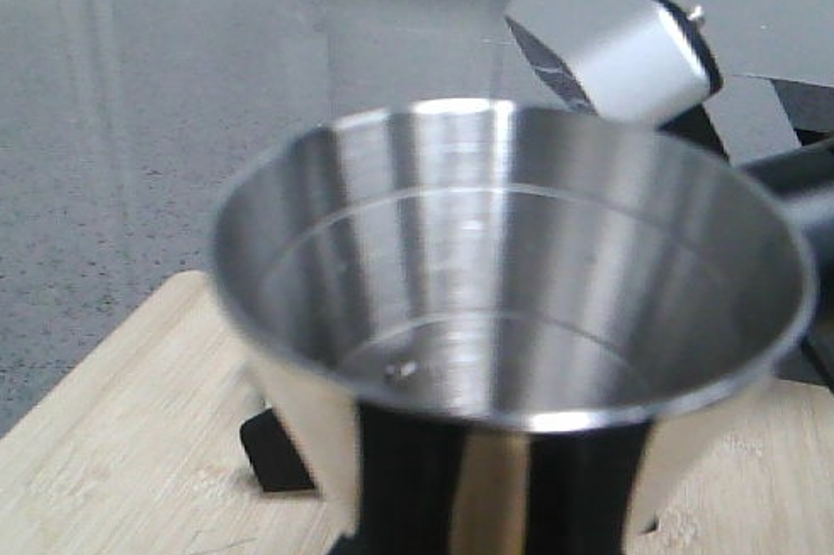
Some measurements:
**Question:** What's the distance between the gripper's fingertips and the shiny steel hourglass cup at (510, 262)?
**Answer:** 0.047m.

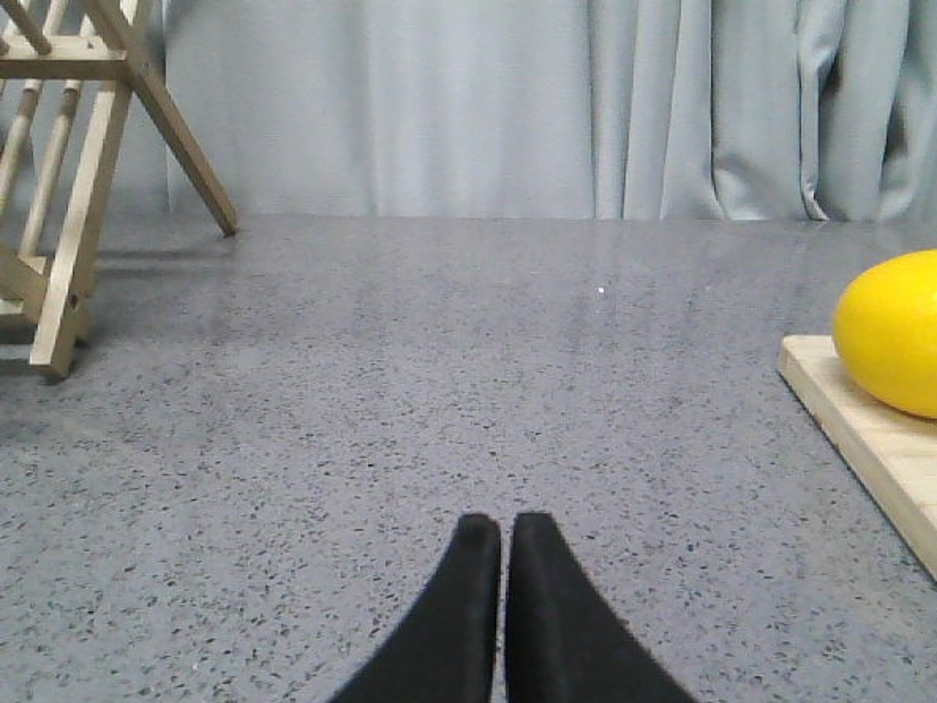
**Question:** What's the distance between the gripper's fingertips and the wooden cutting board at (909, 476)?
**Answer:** 0.209m.

